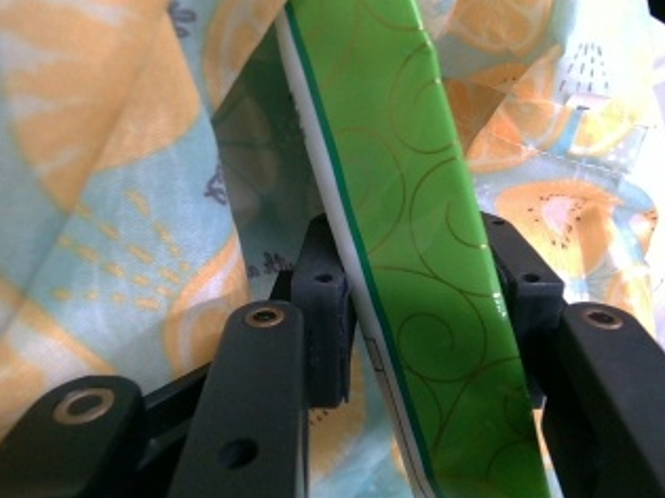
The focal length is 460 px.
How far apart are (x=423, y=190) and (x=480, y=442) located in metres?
0.04

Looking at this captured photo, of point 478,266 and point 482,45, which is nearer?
point 478,266

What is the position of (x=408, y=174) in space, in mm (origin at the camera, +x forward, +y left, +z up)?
(76, -13, 13)

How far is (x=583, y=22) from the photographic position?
11.0cm

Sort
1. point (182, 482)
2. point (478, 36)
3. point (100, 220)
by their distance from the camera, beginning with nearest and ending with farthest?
1. point (182, 482)
2. point (100, 220)
3. point (478, 36)

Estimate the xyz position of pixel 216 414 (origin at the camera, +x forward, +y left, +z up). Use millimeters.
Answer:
(56, 14, -20)

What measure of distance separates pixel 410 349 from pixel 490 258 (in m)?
0.02

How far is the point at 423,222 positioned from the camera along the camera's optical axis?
0.07m

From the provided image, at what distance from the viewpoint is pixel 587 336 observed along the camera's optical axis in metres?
0.06

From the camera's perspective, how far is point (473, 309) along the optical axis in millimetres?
71

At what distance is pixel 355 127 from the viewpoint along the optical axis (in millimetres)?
81

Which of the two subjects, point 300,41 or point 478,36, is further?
point 478,36

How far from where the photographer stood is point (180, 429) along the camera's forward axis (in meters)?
0.07

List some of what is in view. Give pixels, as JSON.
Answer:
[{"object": "green film", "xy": [383, 123]}]

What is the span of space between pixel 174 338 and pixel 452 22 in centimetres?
11.6

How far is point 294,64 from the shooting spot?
0.08 meters

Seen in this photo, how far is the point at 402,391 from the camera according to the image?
7.8 cm
